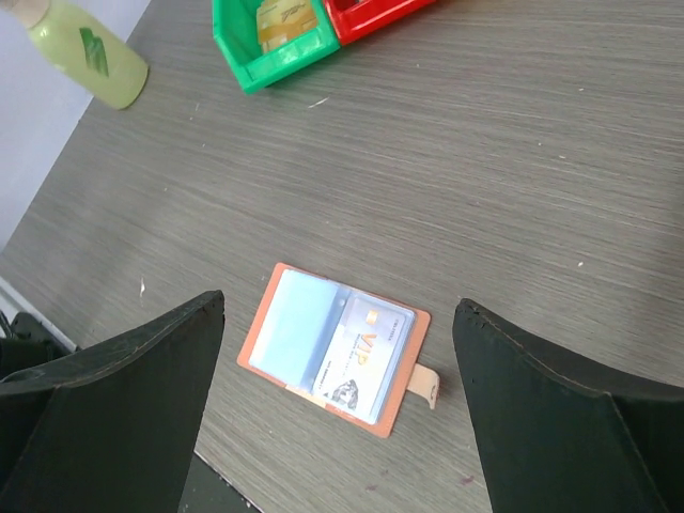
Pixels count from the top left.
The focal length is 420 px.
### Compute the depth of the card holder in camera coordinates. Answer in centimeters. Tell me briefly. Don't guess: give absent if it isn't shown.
Approximately 38.0 centimeters.

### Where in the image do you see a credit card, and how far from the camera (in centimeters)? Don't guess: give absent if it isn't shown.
(363, 358), 34.4 centimeters

